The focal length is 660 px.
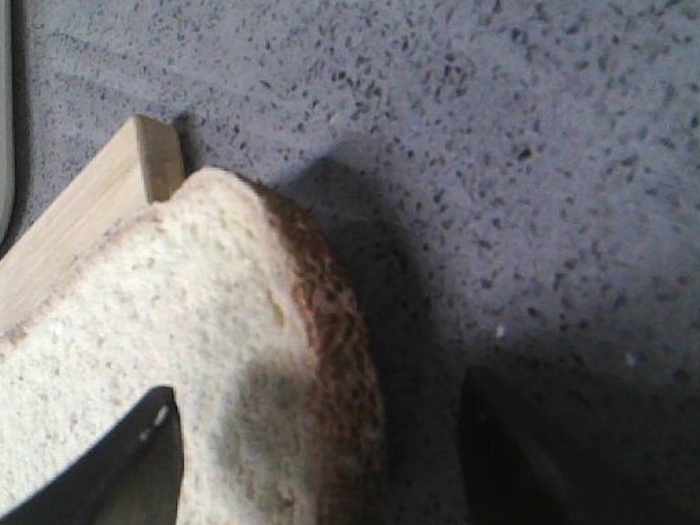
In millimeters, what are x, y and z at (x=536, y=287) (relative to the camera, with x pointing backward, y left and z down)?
(-131, -36, 5)

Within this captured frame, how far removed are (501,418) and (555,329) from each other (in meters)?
0.037

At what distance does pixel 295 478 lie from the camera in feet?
0.395

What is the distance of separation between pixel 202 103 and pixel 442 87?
99mm

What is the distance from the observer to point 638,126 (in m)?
0.123

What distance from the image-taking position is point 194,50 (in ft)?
0.761

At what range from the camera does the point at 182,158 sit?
0.720ft

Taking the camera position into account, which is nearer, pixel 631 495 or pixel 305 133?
pixel 631 495

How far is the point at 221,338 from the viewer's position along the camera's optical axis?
14.0 cm

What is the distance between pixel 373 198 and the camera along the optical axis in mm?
162

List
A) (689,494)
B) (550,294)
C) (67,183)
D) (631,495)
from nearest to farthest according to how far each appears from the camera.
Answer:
1. (631,495)
2. (689,494)
3. (550,294)
4. (67,183)

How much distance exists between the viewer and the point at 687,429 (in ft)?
0.361

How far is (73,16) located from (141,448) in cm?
28.5

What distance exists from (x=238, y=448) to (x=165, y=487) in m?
0.034

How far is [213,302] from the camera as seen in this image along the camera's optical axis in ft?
0.471

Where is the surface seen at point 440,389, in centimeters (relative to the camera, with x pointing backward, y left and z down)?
(-14.1, -1.9, 2.6)

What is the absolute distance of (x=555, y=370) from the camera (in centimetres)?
12.6

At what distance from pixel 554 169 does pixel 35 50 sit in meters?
0.302

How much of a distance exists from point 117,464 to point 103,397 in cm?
8.6

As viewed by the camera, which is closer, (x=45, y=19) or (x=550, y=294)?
(x=550, y=294)

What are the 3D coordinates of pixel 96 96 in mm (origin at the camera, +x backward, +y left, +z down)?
(-278, 108, -71)

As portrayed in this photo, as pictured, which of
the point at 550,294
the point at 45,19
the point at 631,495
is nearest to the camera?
the point at 631,495

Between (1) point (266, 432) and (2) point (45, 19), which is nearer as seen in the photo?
(1) point (266, 432)
